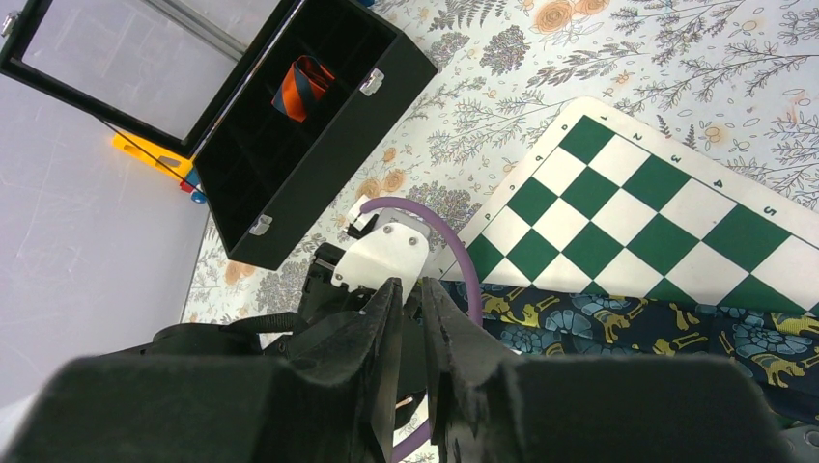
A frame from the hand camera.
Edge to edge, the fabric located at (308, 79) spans 51 mm.
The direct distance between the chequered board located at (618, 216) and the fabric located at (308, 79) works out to 405 mm.
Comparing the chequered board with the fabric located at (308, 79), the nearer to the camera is the chequered board.
